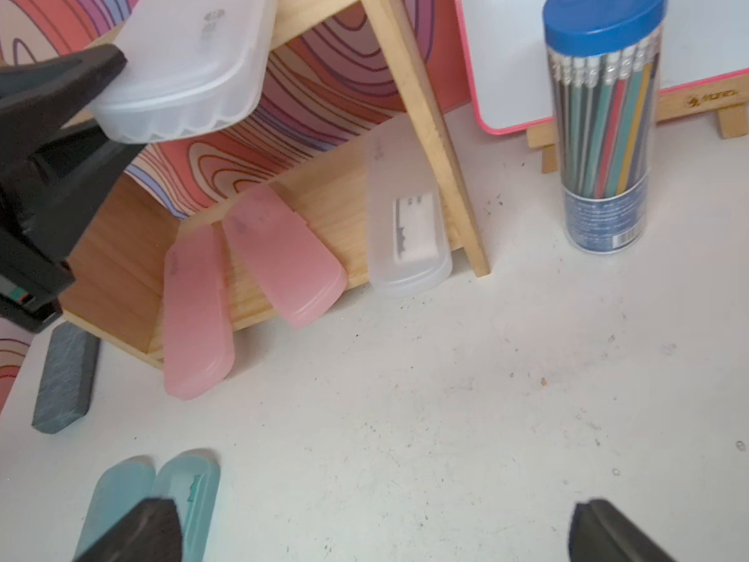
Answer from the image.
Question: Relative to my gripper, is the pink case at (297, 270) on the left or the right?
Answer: I'm going with left.

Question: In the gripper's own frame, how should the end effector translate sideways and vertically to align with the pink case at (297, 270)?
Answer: Go 8.9 cm left and 10.1 cm down.

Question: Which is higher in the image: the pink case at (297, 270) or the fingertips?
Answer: In the image, the pink case at (297, 270) appears higher than the fingertips.

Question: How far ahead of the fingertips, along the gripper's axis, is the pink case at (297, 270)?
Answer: Something like 33.3 cm.

